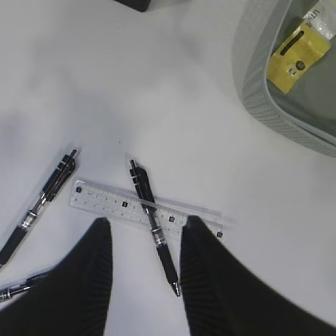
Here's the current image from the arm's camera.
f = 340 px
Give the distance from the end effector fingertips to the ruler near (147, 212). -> 9.1 in
